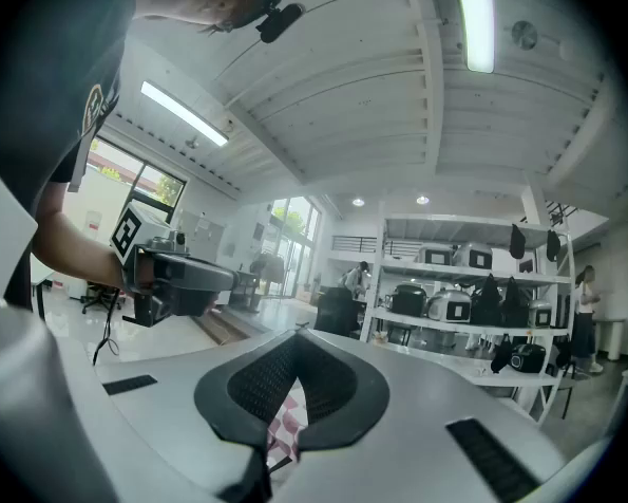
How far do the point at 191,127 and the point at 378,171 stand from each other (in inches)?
112.00

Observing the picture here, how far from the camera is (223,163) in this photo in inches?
98.51

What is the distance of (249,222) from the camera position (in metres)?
3.98

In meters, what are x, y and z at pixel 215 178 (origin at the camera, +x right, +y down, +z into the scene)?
(-2.146, -1.627, 2.951)

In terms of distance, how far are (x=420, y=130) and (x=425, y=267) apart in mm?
1497

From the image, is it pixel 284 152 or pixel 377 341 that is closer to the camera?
pixel 377 341

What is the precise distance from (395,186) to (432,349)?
10.215 ft

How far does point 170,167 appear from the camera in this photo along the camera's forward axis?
216.3 cm

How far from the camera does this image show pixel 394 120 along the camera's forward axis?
132.3 cm

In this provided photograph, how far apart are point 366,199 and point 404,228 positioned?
4.86 m

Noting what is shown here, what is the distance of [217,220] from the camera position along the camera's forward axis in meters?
3.22

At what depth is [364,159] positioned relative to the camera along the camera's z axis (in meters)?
2.00

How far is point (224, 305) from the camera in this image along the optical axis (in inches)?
119.84

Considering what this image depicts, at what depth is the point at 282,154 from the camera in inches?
81.76

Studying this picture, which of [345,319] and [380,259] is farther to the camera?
[345,319]

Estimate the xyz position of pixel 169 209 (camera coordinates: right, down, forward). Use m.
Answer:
(-2.937, -0.854, 2.466)

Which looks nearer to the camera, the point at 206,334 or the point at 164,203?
the point at 206,334

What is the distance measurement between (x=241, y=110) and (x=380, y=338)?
2.99 m

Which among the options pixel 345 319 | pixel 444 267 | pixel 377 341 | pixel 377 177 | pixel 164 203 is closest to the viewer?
pixel 444 267

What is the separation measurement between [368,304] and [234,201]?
372.7cm

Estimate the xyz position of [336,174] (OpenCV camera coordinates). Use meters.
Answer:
(0.359, -1.203, 2.357)

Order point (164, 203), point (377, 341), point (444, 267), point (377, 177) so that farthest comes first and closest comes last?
point (164, 203) → point (377, 177) → point (377, 341) → point (444, 267)

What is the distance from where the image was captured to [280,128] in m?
1.69
